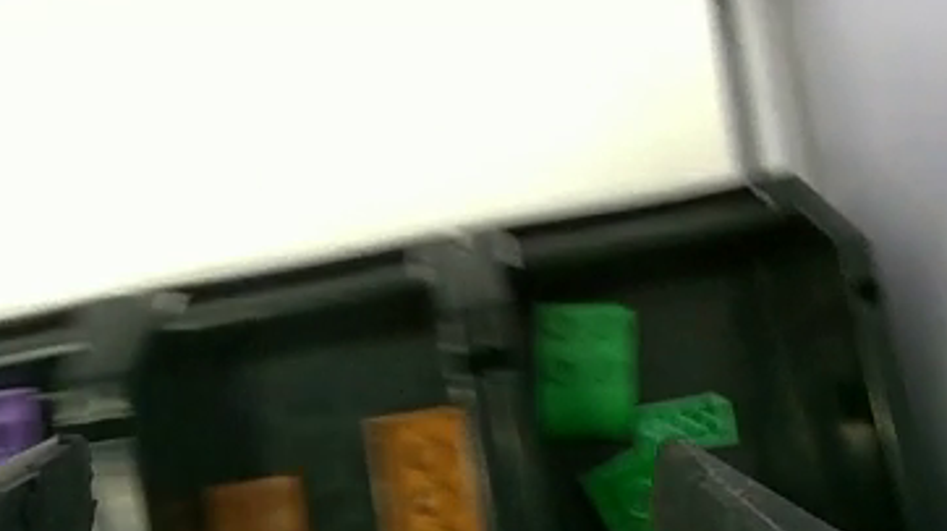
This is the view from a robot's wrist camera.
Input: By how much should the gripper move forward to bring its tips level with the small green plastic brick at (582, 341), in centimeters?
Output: Still 15.4 centimeters.
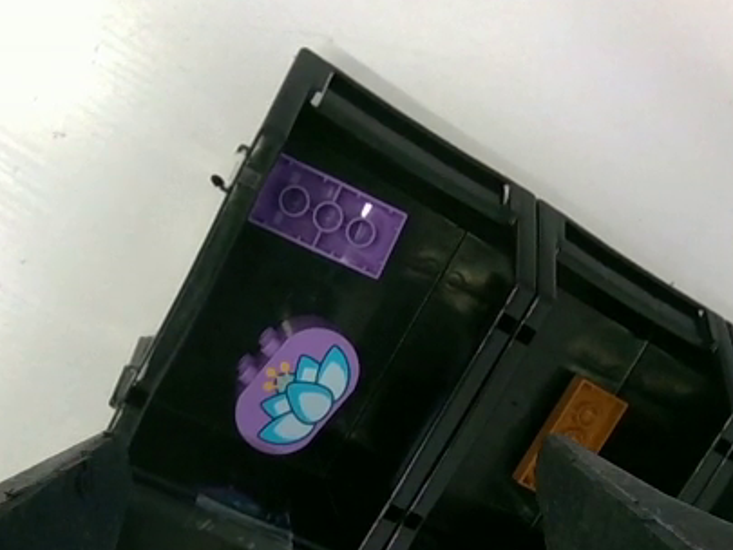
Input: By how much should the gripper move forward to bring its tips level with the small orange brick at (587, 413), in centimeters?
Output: Still 13.7 centimeters.
